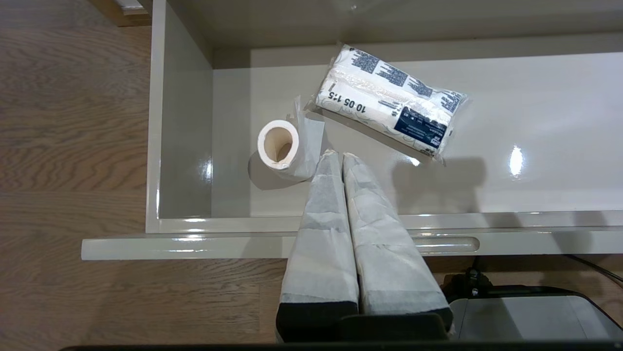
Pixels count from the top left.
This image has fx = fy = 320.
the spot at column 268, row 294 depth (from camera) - 34.4 inches.
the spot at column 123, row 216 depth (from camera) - 36.5 inches.
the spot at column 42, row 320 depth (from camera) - 35.7 inches.
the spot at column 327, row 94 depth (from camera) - 18.4 inches.
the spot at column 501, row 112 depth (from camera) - 19.5 inches.
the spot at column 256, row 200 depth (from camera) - 19.4 inches.
